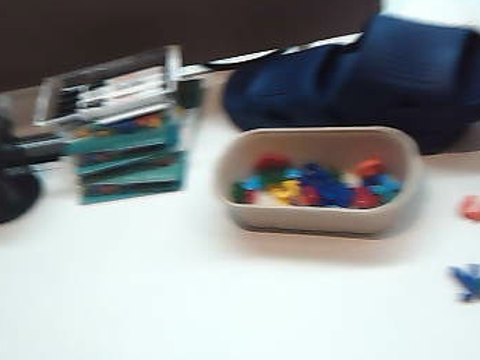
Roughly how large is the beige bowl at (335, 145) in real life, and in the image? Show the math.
Real size: about 18.9 cm
Opposite edges: (215, 180), (419, 180)
Size in pixels = 419 - 215 = 204 px
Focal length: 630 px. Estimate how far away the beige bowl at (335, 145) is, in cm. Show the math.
Distance from the camera = focal length * real size / size in pixels = 630 * 18.9 / 204 = 58.4 cm
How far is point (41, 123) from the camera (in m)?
0.725
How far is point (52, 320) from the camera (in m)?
0.620
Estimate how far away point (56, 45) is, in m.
0.835
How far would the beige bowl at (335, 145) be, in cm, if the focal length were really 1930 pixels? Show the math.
Distance from the camera = focal length * real size / size in pixels = 1930 * 18.9 / 204 = 178.8 cm
